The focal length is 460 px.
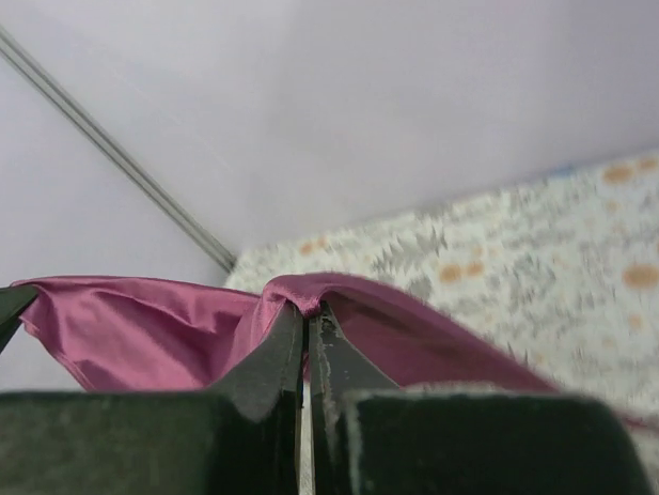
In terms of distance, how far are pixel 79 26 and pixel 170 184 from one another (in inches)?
14.61

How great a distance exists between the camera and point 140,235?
1.045 meters

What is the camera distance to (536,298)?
654 millimetres

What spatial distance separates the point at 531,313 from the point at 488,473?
26.44 inches

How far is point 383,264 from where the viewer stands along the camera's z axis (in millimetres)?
879

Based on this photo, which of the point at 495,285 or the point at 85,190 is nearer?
the point at 495,285

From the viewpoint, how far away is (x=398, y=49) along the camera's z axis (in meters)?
0.700

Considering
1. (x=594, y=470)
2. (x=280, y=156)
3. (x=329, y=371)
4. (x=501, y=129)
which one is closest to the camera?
(x=594, y=470)

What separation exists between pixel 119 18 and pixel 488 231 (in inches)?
28.47

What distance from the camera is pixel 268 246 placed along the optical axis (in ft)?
3.820

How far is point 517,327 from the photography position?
0.640m

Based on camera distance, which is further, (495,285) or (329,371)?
(495,285)

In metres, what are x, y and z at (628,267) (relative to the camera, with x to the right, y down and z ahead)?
(0.386, 0.026, 0.609)

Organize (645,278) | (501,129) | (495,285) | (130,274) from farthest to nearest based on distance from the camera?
(130,274), (501,129), (495,285), (645,278)

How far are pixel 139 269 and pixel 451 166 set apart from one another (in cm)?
70.3

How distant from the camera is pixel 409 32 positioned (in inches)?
26.64

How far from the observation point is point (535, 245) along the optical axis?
28.19 inches

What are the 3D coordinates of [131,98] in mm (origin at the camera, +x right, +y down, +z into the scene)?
(-391, -294, 896)

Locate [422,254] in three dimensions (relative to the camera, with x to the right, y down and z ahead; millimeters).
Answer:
(166, 14, 838)

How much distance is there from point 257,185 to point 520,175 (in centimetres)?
52.2

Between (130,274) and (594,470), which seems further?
(130,274)

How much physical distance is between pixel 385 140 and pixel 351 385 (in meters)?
0.786

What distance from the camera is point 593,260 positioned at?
645 mm
